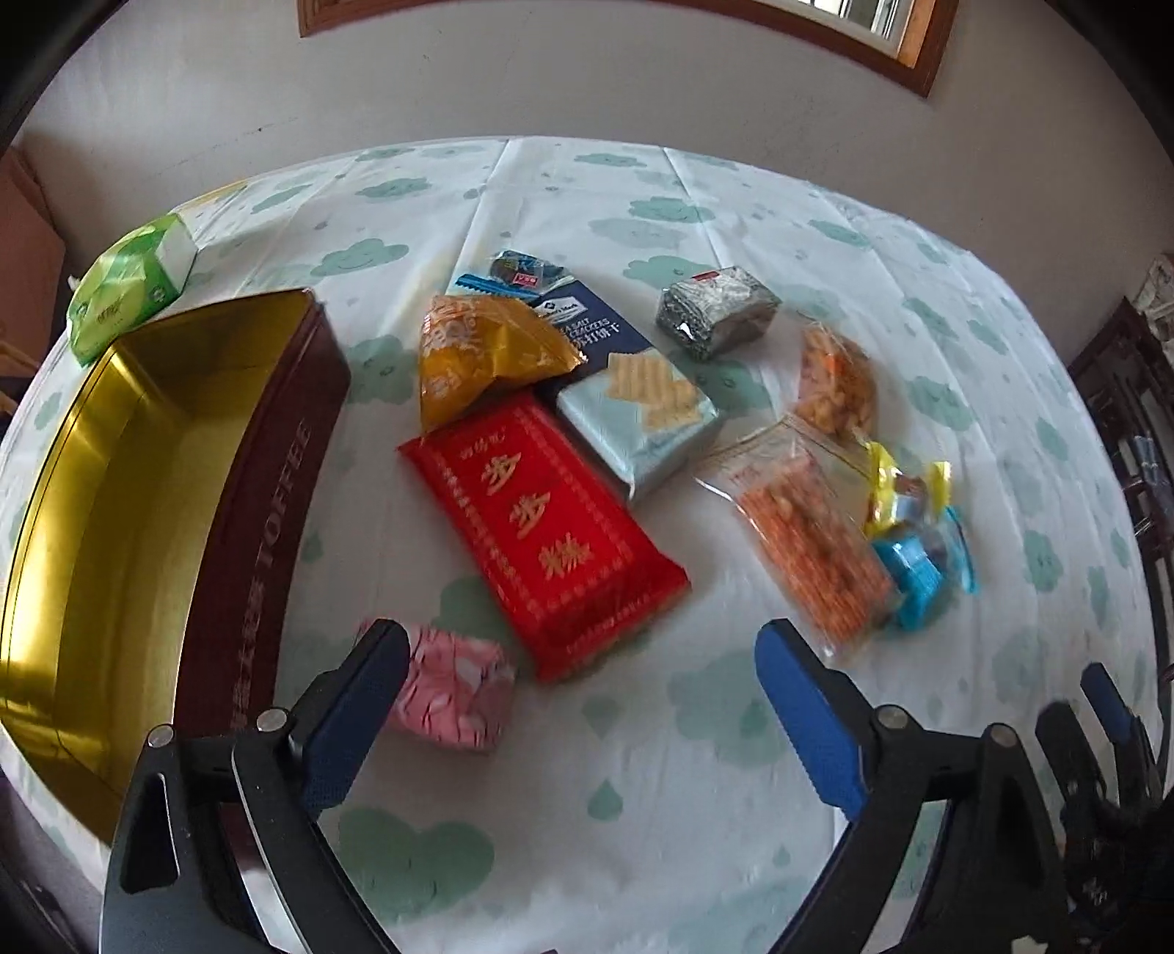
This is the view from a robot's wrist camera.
### Using the camera axes x right, y down, z forward, what are the x, y, z coordinates of the pink wrapped sweet in cm?
(-3.6, 5.5, 11.5)

### Output the position of the cracker pack relative to the camera: x, y, z in cm, axes x right, y down, z forward.
(1.9, -3.5, 17.6)

